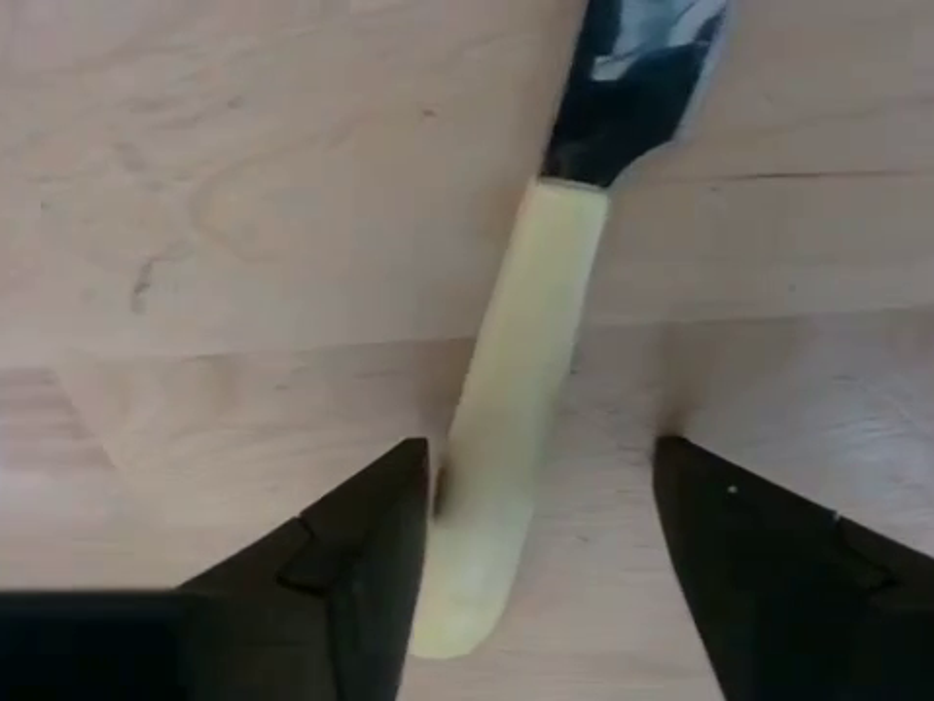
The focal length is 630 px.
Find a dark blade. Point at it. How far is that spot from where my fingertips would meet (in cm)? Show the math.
Where the fingertips would meet: pixel (540, 460), depth ≈ 10.9 cm
Dark blade: pixel (646, 45), depth ≈ 6.4 cm
Ahead = object depth - fingertip depth = 6.4 - 10.9 = -4.5 cm
Right of the fingertips ≈ 0.7 cm
Down from the fingertips ≈ -5.0 cm
Total distance = √(ahead² + right² + down²) = √((-4.5)² + 0.7² + (-5.0)²) = 6.8 cm
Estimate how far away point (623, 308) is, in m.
0.08
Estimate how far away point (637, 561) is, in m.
0.12
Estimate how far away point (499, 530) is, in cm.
10.1
